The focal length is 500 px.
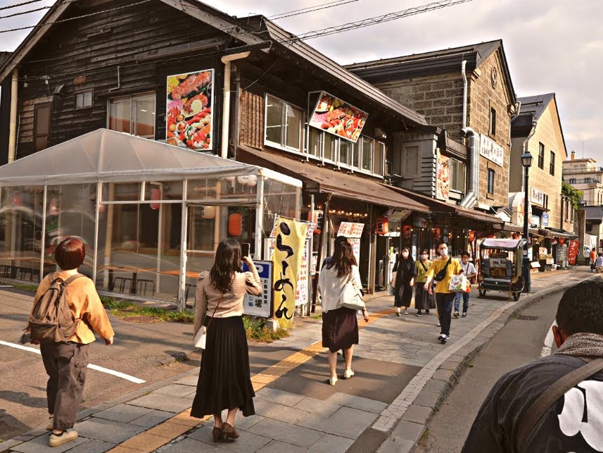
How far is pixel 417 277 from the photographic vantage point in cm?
1310

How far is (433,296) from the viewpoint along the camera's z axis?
1398cm

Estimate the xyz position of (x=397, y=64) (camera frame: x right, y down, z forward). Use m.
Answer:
(4.60, -7.71, 23.89)

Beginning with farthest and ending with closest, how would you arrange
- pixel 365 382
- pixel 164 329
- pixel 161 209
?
pixel 161 209 > pixel 164 329 > pixel 365 382

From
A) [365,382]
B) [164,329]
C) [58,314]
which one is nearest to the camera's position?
[58,314]

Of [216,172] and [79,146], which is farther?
[79,146]

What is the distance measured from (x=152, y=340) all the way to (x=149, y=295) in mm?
3621

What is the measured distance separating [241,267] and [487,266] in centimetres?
1453

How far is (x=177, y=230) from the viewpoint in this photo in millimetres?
11578

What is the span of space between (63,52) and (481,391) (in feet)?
53.1

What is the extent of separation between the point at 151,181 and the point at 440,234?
13908mm

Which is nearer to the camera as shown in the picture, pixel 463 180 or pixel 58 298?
pixel 58 298

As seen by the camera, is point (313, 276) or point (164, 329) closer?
point (164, 329)

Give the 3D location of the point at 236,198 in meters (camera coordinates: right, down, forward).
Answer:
(-1.36, -0.59, 10.56)

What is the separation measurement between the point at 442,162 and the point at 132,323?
14.8m

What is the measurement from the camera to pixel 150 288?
12.0 metres

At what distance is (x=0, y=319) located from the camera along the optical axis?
9.19 meters

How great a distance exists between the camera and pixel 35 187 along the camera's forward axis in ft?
45.0

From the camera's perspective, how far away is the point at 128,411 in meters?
5.23

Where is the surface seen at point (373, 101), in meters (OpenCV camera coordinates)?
(2.28, -3.94, 15.89)

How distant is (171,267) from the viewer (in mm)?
11680

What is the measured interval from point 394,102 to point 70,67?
11.0m

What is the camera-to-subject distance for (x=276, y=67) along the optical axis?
1306 centimetres
